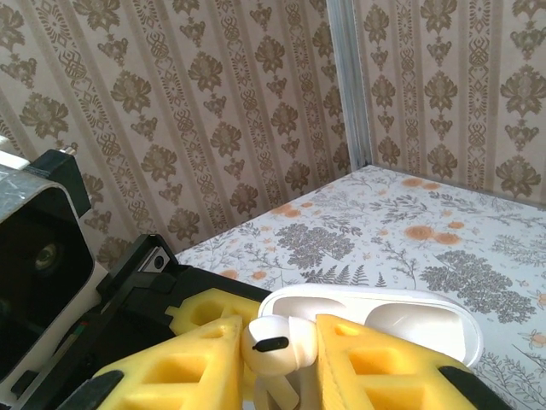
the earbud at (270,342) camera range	8 cm.
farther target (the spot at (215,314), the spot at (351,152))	The spot at (351,152).
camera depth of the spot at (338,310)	9 cm.
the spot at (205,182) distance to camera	69 cm.
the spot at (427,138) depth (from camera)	67 cm.
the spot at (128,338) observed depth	12 cm.
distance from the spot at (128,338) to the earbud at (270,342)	7 cm.
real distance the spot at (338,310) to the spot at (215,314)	5 cm.
